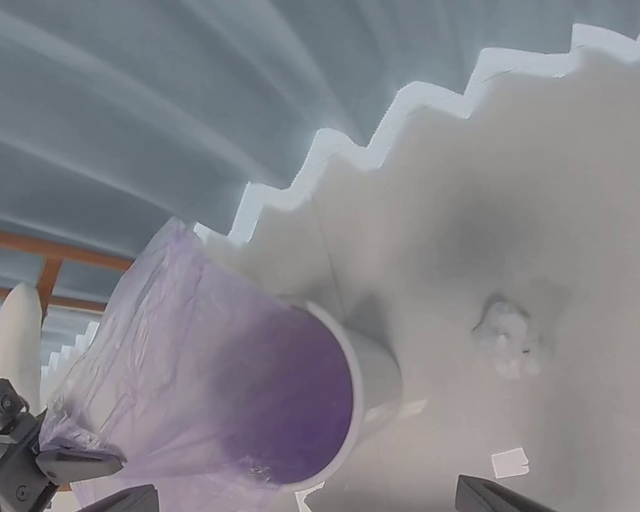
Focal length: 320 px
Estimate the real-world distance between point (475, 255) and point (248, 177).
49.5 centimeters.
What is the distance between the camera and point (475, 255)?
51.1 centimeters.
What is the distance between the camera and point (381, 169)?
65.6 centimeters.
